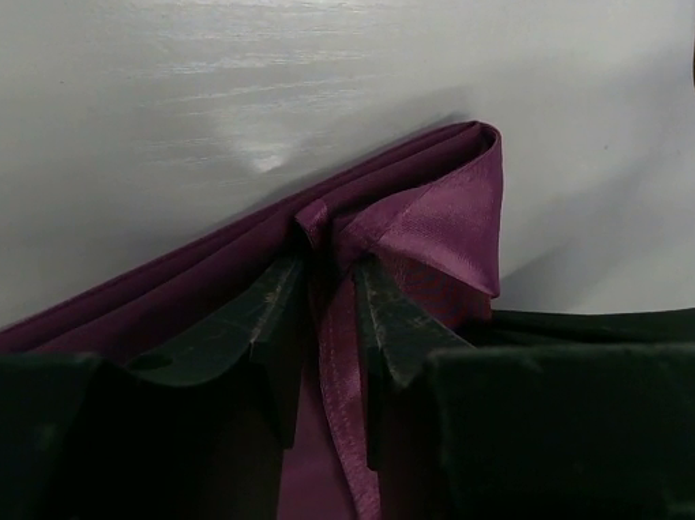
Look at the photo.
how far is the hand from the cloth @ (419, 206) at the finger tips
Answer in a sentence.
Distance from the claw tips to the cloth @ (419, 206) is estimated at 1.1 in.
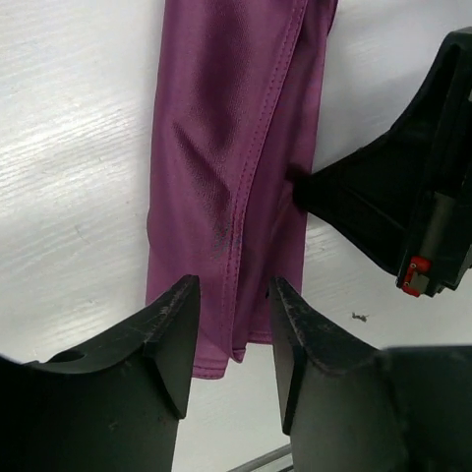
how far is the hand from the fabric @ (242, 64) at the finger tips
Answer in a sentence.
Distance from the claw tips to the fabric @ (242, 64) is estimated at 4.6 in.
